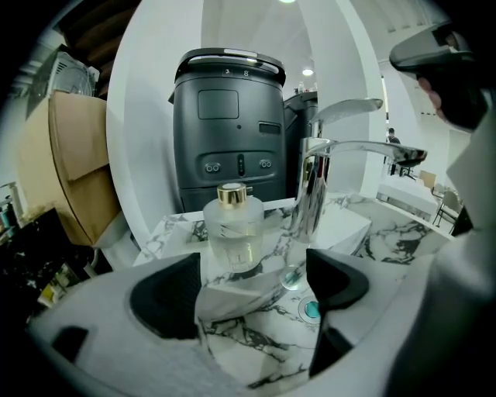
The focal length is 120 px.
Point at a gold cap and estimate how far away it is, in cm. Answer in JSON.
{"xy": [231, 195], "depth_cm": 11.4}
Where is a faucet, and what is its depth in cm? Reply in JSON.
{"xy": [318, 149], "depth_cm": 12.7}
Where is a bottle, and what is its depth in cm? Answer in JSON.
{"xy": [233, 218], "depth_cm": 10.9}
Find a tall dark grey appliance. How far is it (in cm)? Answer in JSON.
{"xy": [226, 98], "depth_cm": 37.8}
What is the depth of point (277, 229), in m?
0.197
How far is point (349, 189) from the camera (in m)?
0.358
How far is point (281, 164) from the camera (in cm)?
56.6
